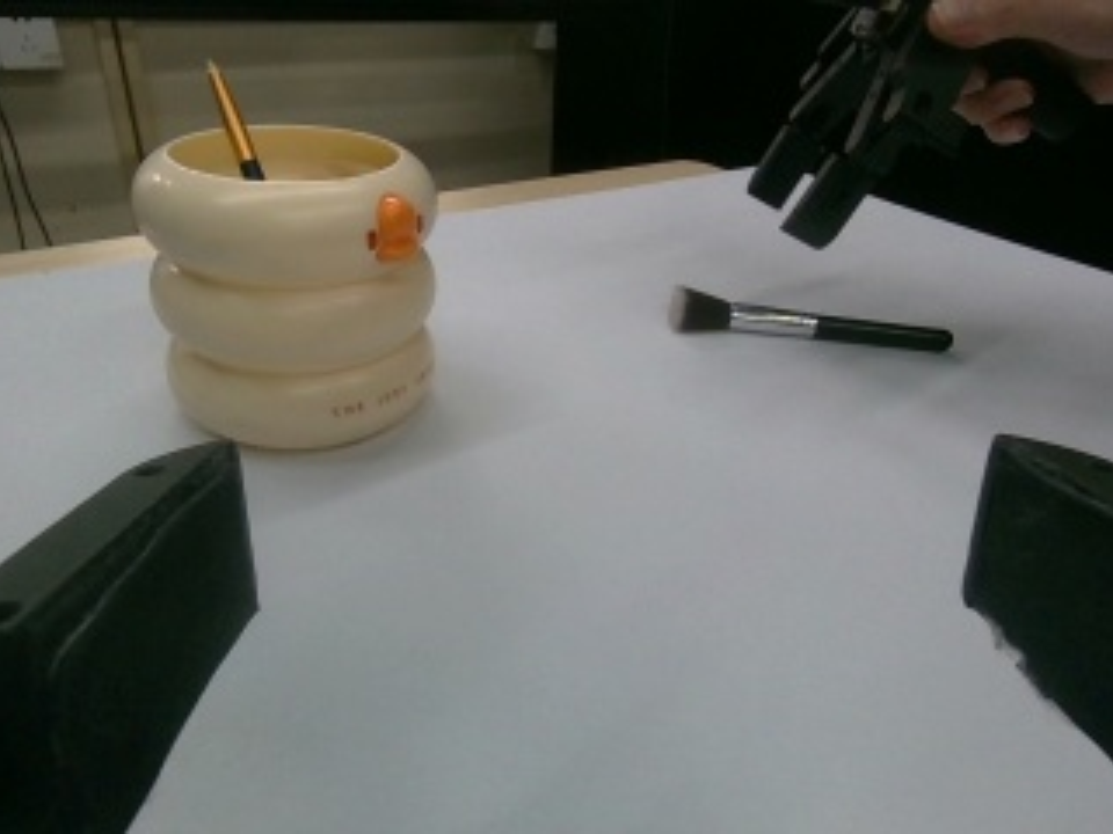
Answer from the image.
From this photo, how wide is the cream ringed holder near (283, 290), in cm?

9.6 cm

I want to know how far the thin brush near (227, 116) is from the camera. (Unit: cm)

28.0 cm

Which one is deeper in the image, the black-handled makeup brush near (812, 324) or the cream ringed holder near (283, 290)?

The black-handled makeup brush

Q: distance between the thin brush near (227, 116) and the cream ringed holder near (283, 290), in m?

0.085 m

